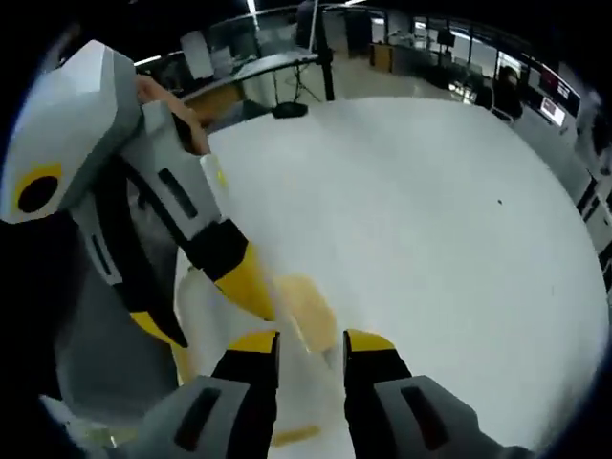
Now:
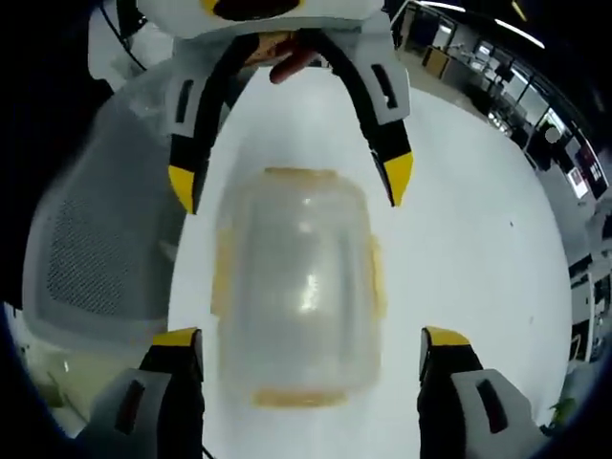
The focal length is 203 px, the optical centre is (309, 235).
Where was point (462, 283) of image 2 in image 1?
[448, 299]
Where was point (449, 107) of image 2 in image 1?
[403, 101]
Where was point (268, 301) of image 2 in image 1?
hidden
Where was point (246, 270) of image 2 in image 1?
[227, 345]
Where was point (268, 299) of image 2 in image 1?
hidden
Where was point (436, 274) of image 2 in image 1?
[413, 302]
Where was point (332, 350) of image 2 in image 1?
[315, 400]
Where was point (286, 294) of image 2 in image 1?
hidden
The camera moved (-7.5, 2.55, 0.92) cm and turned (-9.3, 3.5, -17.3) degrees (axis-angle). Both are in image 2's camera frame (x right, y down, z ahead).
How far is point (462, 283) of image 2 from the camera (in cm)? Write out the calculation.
Match in image 1: (448, 299)
Lens distortion: too large to triangulate
Depth ≈ 21.2 cm
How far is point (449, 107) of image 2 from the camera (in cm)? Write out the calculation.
Match in image 1: (403, 101)
Lens distortion: too large to triangulate
Depth ≈ 45.7 cm
